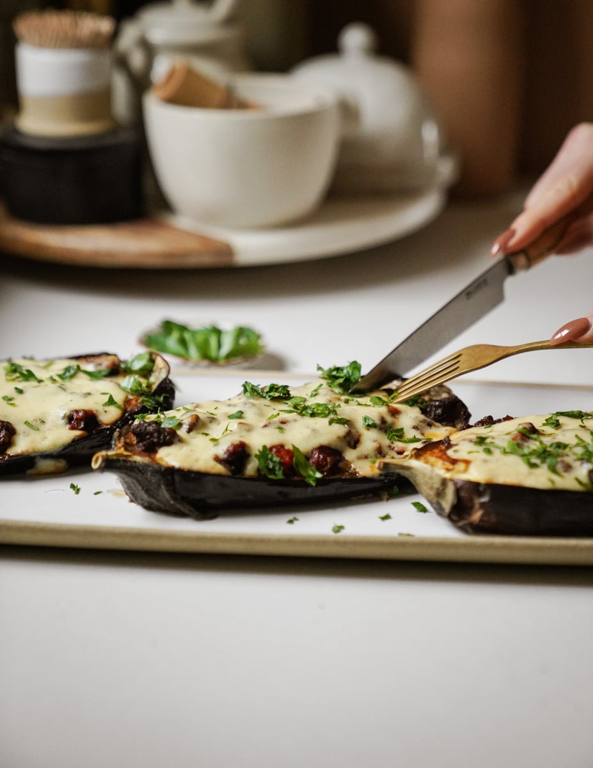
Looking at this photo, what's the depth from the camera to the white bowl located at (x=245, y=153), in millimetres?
817 millimetres
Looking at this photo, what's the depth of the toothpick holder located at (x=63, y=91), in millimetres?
854 millimetres
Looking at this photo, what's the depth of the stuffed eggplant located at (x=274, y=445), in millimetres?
585 millimetres
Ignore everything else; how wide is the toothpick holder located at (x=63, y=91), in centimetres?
6.1 centimetres
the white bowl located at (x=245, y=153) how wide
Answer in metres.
0.112 metres
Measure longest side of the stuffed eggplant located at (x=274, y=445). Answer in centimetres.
15.9 centimetres
